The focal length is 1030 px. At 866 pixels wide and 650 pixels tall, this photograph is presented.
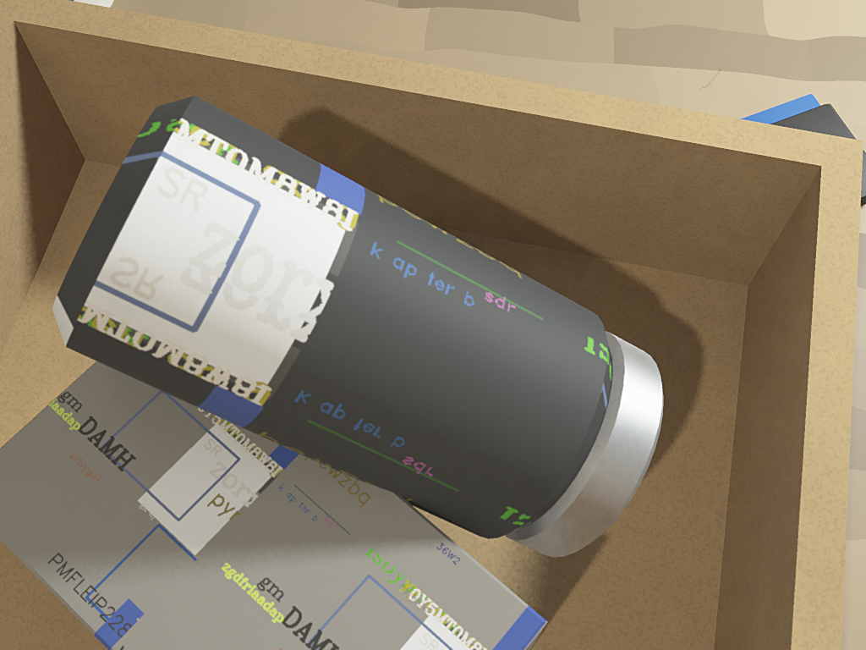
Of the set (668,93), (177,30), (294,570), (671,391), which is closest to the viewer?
(294,570)

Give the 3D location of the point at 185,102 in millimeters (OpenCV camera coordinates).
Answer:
(-52, -47, 219)

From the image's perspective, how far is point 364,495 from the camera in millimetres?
241

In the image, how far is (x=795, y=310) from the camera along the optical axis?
285mm

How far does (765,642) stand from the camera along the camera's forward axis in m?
0.252

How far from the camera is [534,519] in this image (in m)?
0.242

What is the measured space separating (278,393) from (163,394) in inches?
1.84

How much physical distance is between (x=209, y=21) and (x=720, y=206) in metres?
0.213

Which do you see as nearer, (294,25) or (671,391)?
(671,391)

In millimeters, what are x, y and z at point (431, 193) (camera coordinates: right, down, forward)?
(0, -44, 343)

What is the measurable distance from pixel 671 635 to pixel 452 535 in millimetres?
70

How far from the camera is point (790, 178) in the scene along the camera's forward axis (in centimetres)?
29.5

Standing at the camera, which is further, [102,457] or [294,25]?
[294,25]

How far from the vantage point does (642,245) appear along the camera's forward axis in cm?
34.4

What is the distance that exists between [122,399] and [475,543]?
0.390ft

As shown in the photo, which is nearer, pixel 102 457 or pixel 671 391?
pixel 102 457

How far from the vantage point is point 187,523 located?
23.8 centimetres

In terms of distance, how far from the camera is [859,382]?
1.118 feet

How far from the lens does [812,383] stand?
25.9 cm

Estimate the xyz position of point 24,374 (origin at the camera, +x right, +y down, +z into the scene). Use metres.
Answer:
(-0.133, 0.016, 0.336)

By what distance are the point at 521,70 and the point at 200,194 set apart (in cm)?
21.7

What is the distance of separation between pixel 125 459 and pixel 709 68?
0.269 metres

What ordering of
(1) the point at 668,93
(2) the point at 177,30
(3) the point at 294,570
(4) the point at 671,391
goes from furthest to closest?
(1) the point at 668,93 → (4) the point at 671,391 → (2) the point at 177,30 → (3) the point at 294,570
